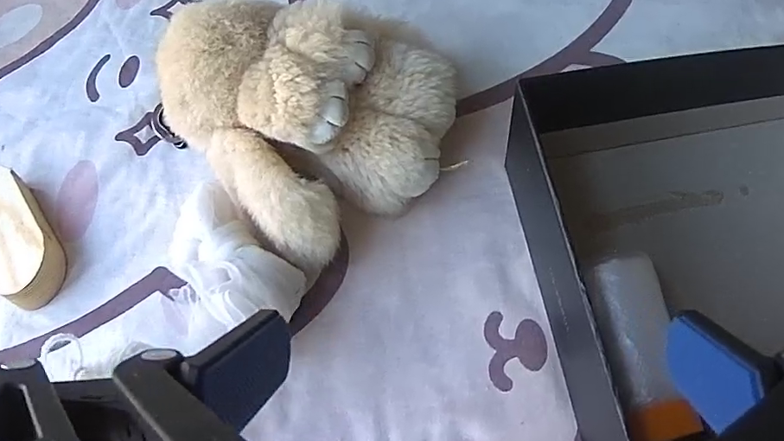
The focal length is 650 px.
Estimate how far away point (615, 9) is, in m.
0.396
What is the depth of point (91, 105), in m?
0.347
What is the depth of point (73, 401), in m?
0.081
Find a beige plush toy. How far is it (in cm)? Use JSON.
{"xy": [251, 74], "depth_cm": 27.8}
